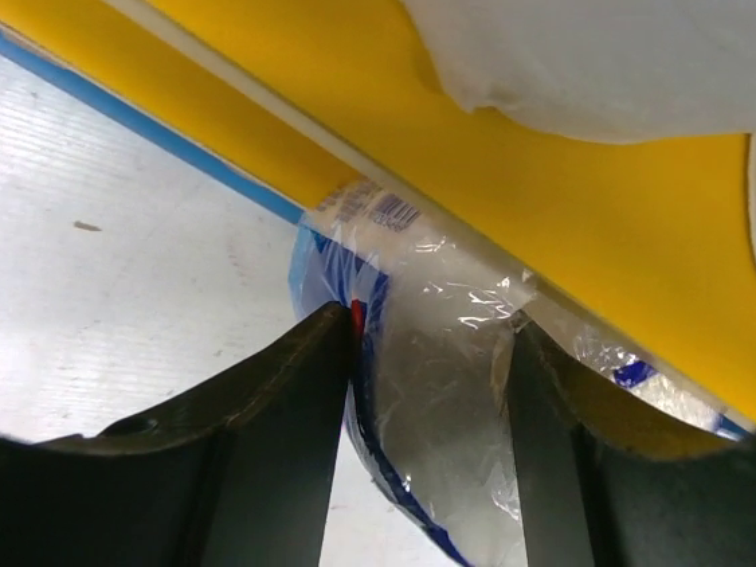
how far from the yellow board at <621, 218> are the gripper tips right now
[cm]
=> ~5.7 cm
